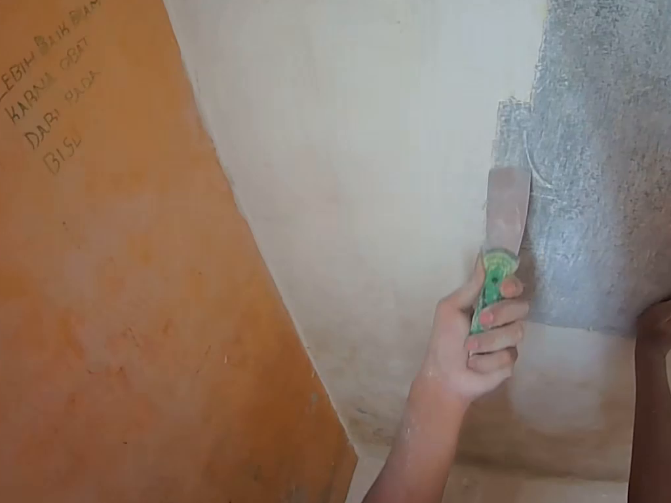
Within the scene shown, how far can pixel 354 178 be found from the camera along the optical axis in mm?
415

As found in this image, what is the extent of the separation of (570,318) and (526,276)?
0.112 meters

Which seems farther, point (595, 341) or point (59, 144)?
point (595, 341)

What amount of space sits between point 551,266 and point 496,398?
44.0 cm

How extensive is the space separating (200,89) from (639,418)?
63.6cm

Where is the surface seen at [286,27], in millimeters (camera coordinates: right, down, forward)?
(-45, -192, 307)

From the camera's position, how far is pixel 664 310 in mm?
367

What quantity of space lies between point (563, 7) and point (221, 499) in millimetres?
730

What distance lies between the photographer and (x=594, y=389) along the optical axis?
610 millimetres

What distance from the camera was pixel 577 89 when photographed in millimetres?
259

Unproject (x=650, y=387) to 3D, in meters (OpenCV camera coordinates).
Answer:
(0.388, 0.168, 0.367)

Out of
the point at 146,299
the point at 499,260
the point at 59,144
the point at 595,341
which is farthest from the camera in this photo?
the point at 595,341

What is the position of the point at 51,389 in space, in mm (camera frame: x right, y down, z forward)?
(-241, 112, 262)

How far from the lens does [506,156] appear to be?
1.094 feet

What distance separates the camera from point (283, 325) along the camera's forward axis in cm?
67.4

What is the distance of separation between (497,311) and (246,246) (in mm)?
347

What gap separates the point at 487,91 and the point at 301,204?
0.252m

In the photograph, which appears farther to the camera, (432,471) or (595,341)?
(595,341)

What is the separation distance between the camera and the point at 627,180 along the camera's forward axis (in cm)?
29.5

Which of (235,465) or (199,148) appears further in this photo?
(235,465)

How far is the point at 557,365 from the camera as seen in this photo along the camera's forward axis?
1.902 ft

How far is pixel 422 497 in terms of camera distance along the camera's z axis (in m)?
0.335

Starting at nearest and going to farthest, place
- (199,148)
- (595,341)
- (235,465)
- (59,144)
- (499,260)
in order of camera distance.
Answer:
(59,144) < (499,260) < (199,148) < (595,341) < (235,465)
